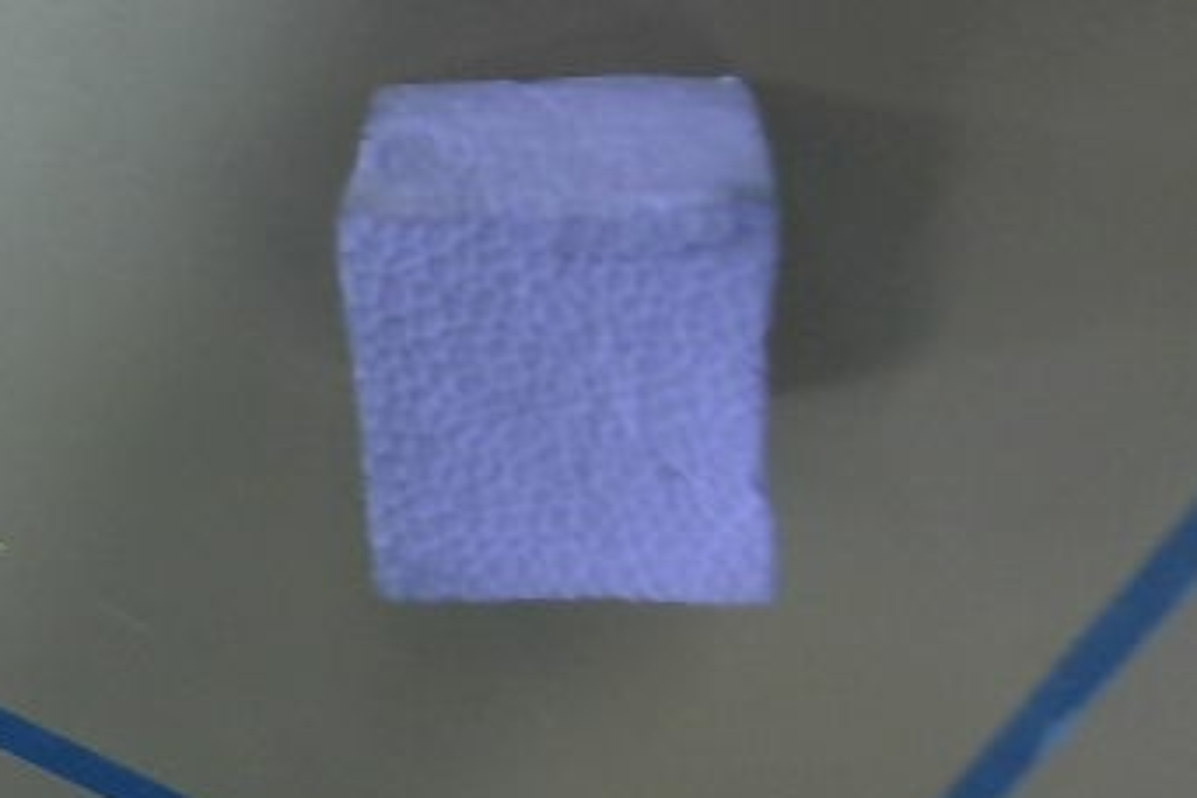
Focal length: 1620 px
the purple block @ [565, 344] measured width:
5.3 cm
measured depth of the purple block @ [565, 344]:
20.6 cm
